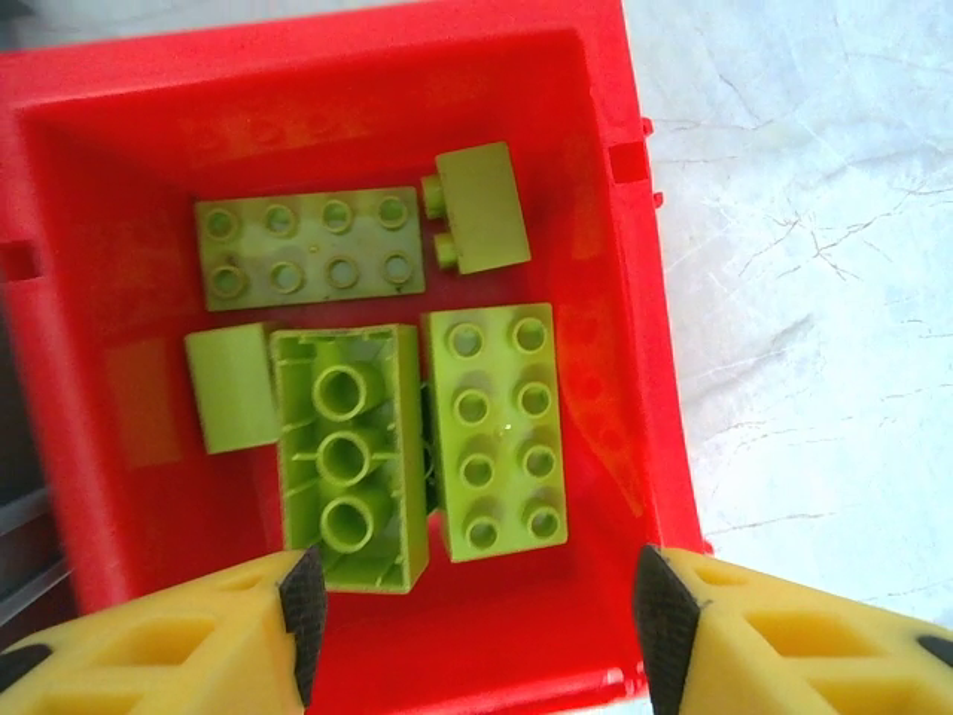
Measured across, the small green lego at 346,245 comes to 3 cm.
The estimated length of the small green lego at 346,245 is 6 cm.
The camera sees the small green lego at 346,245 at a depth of 17 cm.
